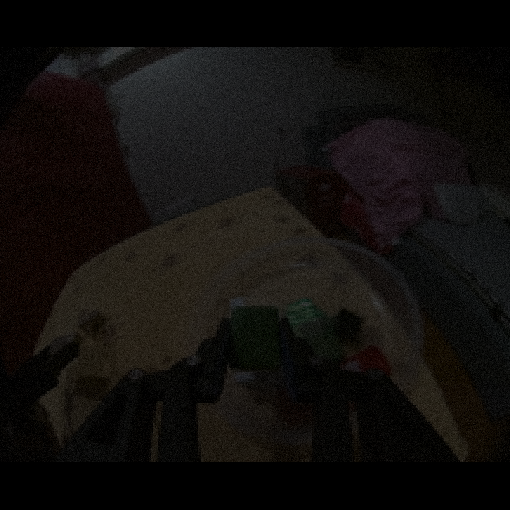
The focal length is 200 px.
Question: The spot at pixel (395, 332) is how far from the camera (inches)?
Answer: 6.2

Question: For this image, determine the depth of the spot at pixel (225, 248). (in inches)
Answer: 13.3

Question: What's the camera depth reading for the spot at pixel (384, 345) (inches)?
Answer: 6.0

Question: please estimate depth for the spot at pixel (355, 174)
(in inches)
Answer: 41.8

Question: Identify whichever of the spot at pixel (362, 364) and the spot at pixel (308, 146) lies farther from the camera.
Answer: spot at pixel (308, 146)

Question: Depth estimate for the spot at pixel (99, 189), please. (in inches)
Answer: 32.2

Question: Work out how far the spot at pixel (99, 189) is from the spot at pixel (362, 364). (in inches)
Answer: 53.4

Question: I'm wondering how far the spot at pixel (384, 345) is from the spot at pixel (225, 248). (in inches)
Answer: 11.0

